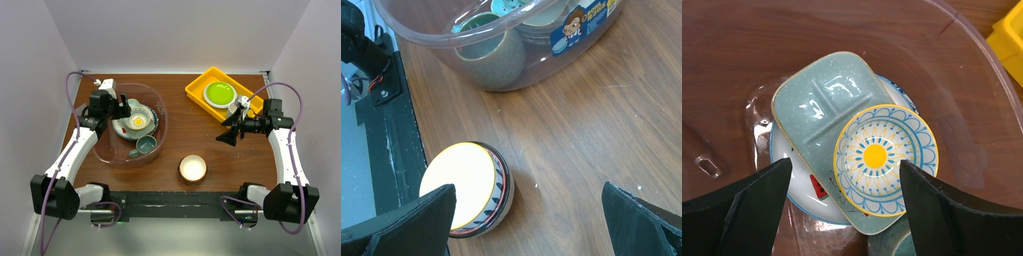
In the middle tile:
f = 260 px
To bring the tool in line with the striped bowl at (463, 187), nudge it left.
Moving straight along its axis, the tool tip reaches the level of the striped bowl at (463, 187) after 89 millimeters.
